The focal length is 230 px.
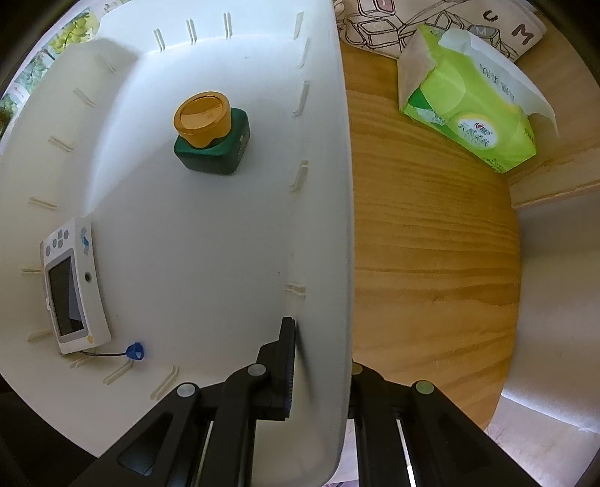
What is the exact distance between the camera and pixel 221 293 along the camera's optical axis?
13.1 cm

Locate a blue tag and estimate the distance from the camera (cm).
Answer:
(135, 352), 11.4 cm

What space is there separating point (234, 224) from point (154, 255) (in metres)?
0.058

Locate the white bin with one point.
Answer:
[345,187]

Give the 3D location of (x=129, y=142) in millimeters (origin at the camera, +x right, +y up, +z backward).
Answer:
(-137, 96, -125)

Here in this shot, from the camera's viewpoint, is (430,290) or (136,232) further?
(430,290)

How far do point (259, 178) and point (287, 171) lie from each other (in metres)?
0.018

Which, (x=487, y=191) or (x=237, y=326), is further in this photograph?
(x=487, y=191)

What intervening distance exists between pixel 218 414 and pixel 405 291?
0.442 ft

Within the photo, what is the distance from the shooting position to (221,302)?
0.130 metres

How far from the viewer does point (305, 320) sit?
106mm

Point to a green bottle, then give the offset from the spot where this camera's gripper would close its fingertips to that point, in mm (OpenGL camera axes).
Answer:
(211, 135), offset (-48, 102, 31)

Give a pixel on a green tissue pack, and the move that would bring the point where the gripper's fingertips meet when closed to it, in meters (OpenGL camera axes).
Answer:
(468, 100), offset (0.119, 0.155, 0.026)

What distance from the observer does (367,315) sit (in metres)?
0.143

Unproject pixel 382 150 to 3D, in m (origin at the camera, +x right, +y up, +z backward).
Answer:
(0.058, 0.083, -0.149)

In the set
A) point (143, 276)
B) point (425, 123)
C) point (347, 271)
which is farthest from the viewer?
point (425, 123)

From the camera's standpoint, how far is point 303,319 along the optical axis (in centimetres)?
10.9

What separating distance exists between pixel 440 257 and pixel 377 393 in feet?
0.412

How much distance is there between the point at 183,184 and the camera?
130mm

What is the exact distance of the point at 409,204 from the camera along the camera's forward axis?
0.491ft

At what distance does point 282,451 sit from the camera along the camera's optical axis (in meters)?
0.121
